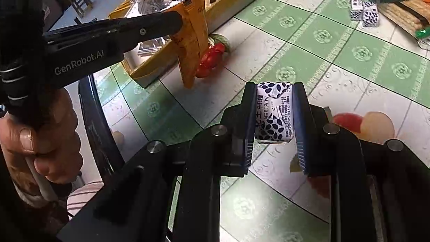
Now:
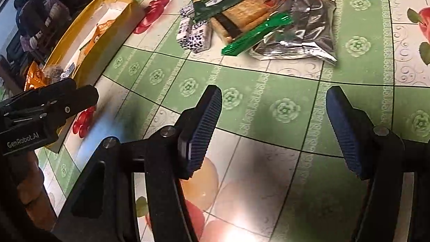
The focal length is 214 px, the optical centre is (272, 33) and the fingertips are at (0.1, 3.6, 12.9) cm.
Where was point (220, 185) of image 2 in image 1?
[397, 133]
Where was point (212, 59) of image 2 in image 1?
[382, 36]
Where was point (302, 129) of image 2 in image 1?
out of view
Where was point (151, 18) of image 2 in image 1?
out of view
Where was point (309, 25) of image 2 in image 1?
out of view
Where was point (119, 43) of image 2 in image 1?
out of view
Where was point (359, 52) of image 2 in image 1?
out of view
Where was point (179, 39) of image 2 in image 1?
[355, 10]
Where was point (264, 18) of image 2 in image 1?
out of view
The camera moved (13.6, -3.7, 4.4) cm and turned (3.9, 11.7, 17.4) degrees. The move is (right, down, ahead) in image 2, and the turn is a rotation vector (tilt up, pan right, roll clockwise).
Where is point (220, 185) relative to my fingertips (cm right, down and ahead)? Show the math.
In image 1: (397, 133)
Lens distortion: too large to triangulate
Depth by eye ≈ 12.0 cm
Right of the camera ≈ -3.7 cm
Down from the camera ≈ 10.7 cm
From the fingertips = (right, down, depth) - fingertips = (-3.7, 10.7, 12.0) - (0.1, 3.6, 12.9) = (-3.8, 7.1, -0.9) cm
Between the fingers? no
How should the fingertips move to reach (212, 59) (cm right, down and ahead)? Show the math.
In image 1: (382, 36)
Lens distortion: too large to triangulate
Depth by eye ≈ 20.6 cm
Right of the camera ≈ -6.0 cm
Down from the camera ≈ 2.5 cm
From the fingertips = (right, down, depth) - fingertips = (-6.0, 2.5, 20.6) - (0.1, 3.6, 12.9) = (-6.1, -1.1, 7.7) cm
Between the fingers? no
